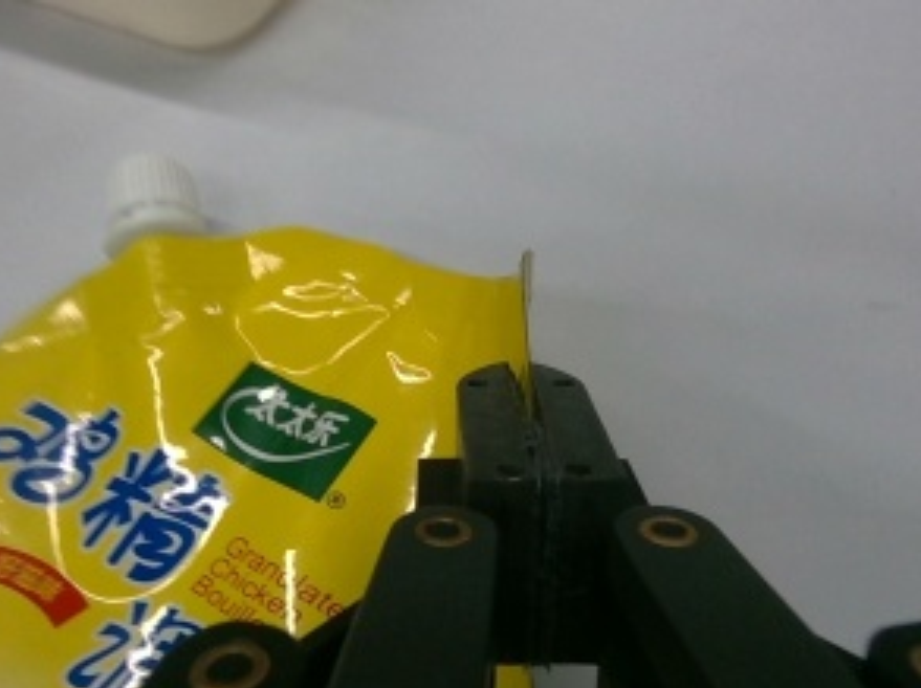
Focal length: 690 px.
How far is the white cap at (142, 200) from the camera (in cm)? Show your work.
True span ≈ 1.8 cm
Endpoints: (112, 208), (194, 188)
Span in pixels = √((194 - 112)² + (208 - 188)²) = 84 px
Distance = focal length × true span / span in pixels = 690 × 1.8 / 84 = 14.8 cm
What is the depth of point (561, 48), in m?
0.186
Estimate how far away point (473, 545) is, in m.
0.070
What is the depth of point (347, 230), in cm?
16.2
